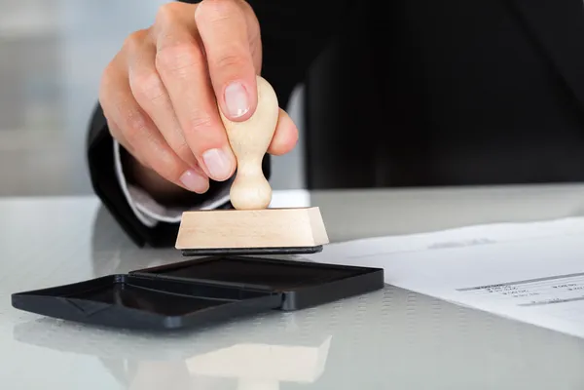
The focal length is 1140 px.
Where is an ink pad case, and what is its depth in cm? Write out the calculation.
Position in the image: (199, 291)
Endpoints: (15, 305), (383, 276)
Span in pixels = √((383 - 15)² + (305 - 276)²) = 369 px
Real span ≈ 16.4 cm
Distance from the camera = focal length · real span / span in pixels = 1140 · 16.4 / 369 = 50.7 cm
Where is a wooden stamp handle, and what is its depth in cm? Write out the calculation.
Position in the image: (253, 150)
Endpoints: (245, 209), (263, 78)
Span in pixels = √((263 - 245)² + (209 - 78)²) = 132 px
Real span ≈ 6.7 cm
Distance from the camera = focal length · real span / span in pixels = 1140 · 6.7 / 132 = 57.9 cm
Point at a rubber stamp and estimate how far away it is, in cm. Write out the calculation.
Position in the image: (253, 199)
Endpoints: (247, 253), (263, 78)
Span in pixels = √((263 - 247)² + (253 - 78)²) = 176 px
Real span ≈ 8.6 cm
Distance from the camera = focal length · real span / span in pixels = 1140 · 8.6 / 176 = 55.7 cm
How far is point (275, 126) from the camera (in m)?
0.588
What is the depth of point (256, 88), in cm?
57.5
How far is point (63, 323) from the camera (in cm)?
50.2
